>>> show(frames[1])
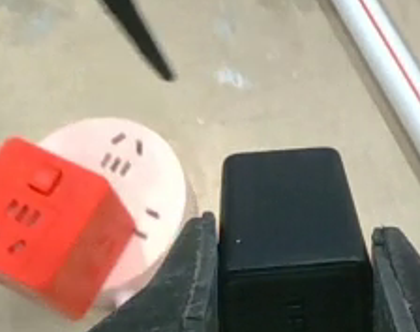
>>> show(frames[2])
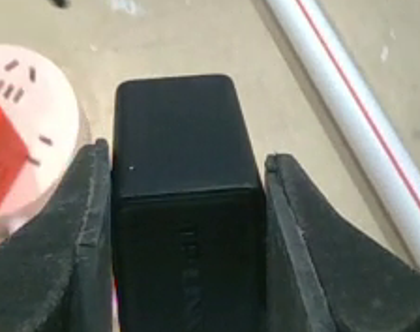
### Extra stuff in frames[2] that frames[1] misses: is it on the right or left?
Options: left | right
right

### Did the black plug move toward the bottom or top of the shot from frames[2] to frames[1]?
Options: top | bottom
bottom

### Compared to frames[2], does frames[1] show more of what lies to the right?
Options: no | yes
no

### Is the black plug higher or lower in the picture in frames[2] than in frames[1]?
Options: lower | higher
higher

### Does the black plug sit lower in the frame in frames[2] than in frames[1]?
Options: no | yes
no

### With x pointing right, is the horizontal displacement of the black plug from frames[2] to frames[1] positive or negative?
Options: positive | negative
positive

